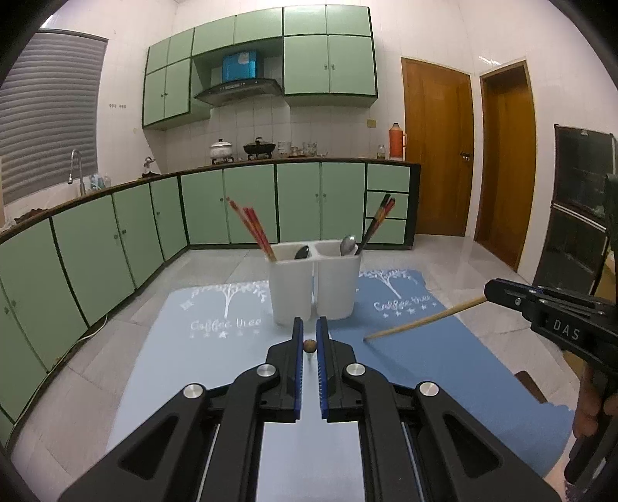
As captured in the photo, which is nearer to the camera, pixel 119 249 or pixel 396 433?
pixel 396 433

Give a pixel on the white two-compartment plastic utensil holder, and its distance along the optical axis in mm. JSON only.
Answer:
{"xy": [315, 282], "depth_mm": 389}

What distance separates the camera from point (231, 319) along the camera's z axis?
1.339 ft

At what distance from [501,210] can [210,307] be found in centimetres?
287.7

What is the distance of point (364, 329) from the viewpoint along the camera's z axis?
1.257 feet

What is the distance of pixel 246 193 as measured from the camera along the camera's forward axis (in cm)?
193.8

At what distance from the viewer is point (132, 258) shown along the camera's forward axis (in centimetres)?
132.9

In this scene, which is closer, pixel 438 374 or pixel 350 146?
pixel 438 374

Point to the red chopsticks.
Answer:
(253, 230)

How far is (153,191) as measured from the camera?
1555mm

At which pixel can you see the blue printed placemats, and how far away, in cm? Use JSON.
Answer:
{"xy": [444, 359], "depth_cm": 30.1}

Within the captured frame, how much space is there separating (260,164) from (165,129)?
153.3 cm

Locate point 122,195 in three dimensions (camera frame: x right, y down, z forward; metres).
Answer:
(-1.263, -0.457, 1.184)

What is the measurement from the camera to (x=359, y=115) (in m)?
2.05

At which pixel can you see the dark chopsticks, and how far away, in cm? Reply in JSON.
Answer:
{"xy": [377, 220], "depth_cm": 33.1}

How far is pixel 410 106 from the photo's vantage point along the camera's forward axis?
1935mm

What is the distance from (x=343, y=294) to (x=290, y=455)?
0.871ft

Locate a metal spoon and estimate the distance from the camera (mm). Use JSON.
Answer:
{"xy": [348, 245], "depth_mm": 408}

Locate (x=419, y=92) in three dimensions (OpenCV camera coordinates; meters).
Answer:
(1.183, -1.827, 1.845)

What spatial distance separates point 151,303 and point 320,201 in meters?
1.51

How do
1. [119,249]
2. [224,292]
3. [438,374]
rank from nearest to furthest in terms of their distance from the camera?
[438,374], [224,292], [119,249]

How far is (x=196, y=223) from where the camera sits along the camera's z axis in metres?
2.08
